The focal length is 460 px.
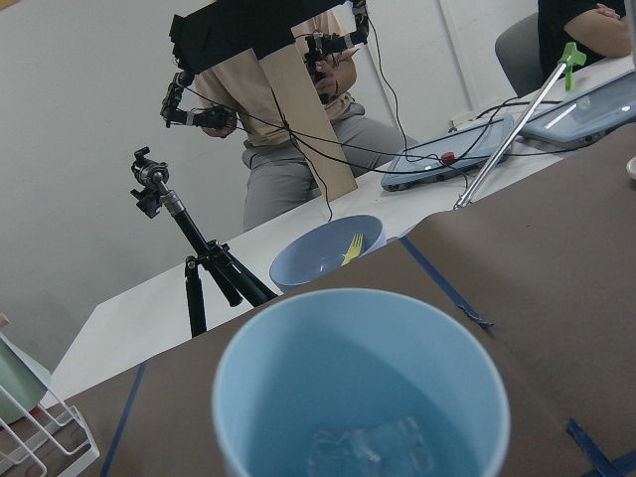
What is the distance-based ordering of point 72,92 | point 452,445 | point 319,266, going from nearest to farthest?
point 452,445, point 319,266, point 72,92

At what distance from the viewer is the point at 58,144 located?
2.222 meters

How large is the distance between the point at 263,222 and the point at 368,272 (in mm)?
864

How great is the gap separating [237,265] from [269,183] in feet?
2.693

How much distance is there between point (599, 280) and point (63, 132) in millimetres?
2391

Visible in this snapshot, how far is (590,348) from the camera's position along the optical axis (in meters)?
0.345

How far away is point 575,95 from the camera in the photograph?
1021 mm

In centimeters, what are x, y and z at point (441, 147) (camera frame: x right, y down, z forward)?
(29.7, -22.6, 111.6)

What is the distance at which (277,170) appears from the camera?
4.935 ft

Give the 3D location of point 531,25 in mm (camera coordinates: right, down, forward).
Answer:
(721, -732, 1563)

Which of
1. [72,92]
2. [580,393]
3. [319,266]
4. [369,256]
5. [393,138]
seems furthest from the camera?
[72,92]

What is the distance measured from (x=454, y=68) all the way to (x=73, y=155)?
6.547 ft

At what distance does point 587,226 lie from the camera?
1.563ft

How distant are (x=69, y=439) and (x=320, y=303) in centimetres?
49.9

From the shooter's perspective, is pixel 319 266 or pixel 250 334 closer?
pixel 250 334

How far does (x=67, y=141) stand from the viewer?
2224 millimetres

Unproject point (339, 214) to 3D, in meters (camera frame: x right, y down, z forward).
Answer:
(0.050, -0.065, 1.108)

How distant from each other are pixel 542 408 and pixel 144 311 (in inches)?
38.64

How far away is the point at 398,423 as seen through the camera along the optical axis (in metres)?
0.199

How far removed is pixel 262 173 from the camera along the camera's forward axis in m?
1.511

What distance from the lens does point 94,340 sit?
1.090 meters

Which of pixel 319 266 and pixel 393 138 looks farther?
pixel 393 138

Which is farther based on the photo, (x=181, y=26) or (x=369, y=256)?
(x=181, y=26)
